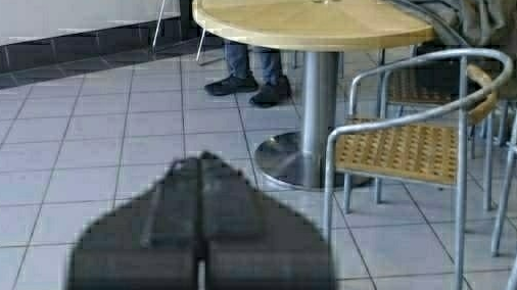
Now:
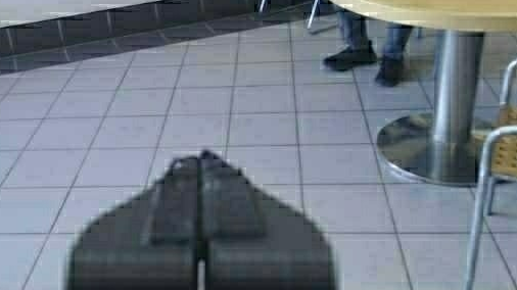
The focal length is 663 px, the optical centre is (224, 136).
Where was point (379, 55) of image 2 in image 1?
[259, 82]
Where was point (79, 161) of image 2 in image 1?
out of view
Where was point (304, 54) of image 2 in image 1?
[193, 84]
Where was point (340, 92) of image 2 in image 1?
[224, 115]
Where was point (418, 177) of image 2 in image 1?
[289, 185]
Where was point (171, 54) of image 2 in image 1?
[67, 86]
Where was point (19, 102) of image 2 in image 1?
out of view
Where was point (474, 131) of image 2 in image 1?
hidden
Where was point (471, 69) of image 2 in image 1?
[330, 88]
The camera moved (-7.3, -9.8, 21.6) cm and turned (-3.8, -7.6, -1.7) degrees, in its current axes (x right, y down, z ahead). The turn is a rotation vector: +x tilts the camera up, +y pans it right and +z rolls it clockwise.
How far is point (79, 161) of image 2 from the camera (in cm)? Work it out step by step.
In image 1: out of view, so can't triangulate
Depth: about 233.2 cm
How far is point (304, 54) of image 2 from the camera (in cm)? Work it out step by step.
In image 1: (193, 84)
Lens distortion: small
Corrected for the turn = (193, 84) rotated by (3.8, 7.6, 1.7) degrees = (283, 40)
Disparity in x = 283 - 304 = -21 px
Pixels from centre = 283 - 224 = 59 px
Depth = (focal length * move right - pixels from centre * move ahead) / disparity = (663 * (-7.3) - 59 * 21.6) / (-21) = (-4839.9 - 1274.4) / (-21) = -6114.3 / (-21) = 291.2 cm
